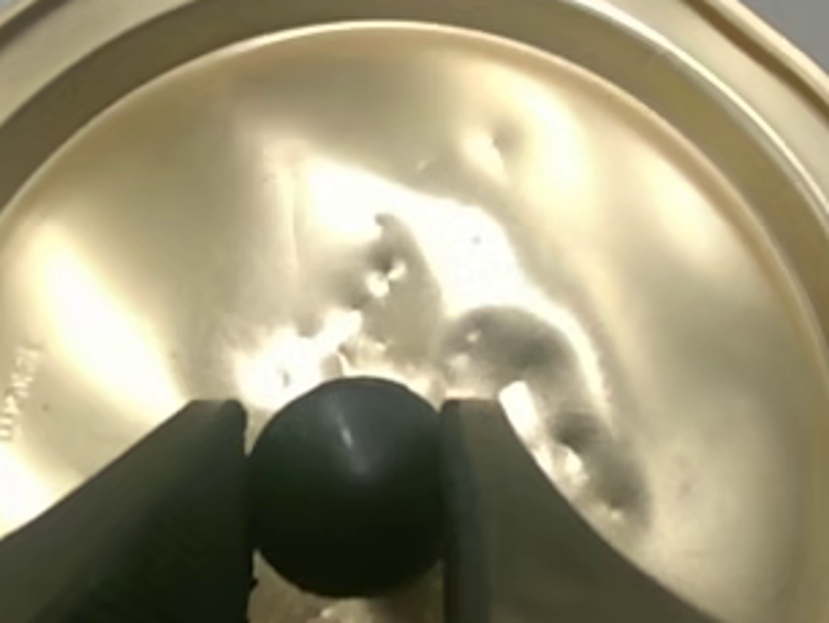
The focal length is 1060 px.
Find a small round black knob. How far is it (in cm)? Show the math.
Pixel: (343, 466)
Endpoints: (346, 379), (346, 594)
Apparent span = 594 - 379 = 215 px
Actual span: about 2.4 cm
Depth = focal length * actual span / apparent span = 1060 * 2.4 / 215 = 11.8 cm
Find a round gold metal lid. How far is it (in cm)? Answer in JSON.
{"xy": [452, 142], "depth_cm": 15.9}
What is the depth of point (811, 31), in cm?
53.1
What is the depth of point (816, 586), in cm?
14.2
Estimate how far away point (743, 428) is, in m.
0.147
